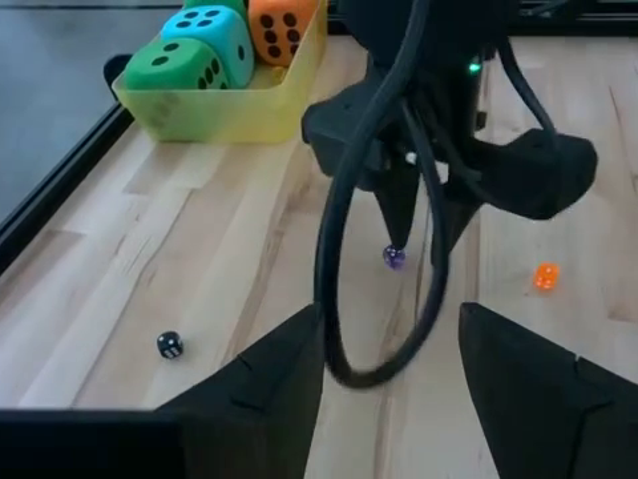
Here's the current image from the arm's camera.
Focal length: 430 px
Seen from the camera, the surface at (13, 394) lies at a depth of 0.318 meters.
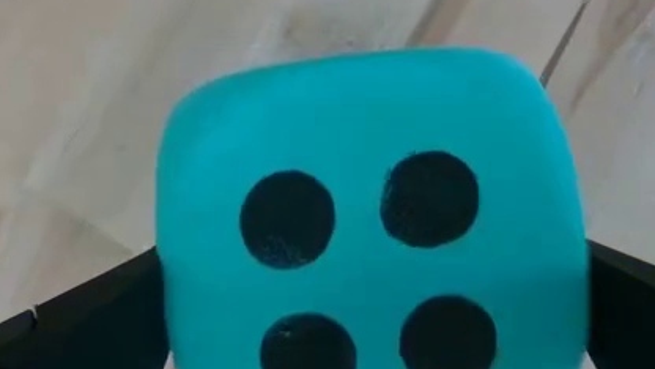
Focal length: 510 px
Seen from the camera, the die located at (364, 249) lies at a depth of 0.089 meters.
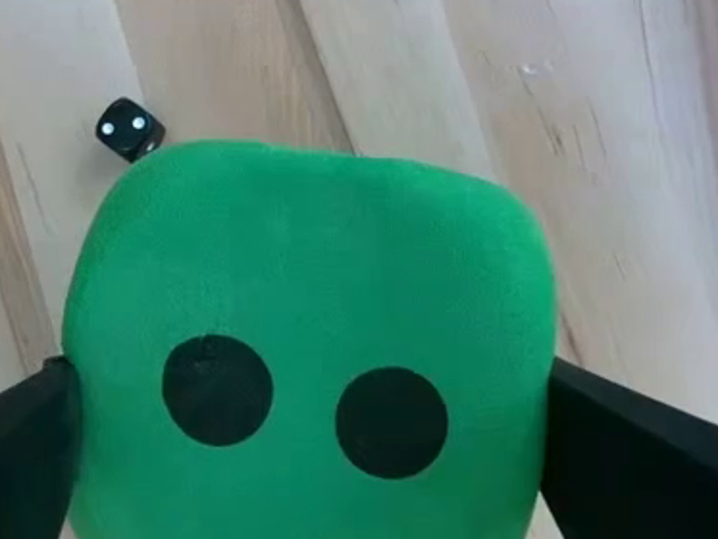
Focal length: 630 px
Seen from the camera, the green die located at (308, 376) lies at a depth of 0.088 meters.
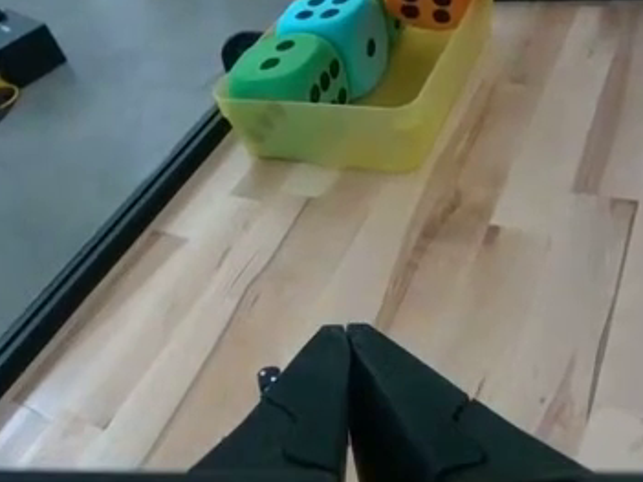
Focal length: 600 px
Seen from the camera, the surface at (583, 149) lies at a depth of 0.450 meters.
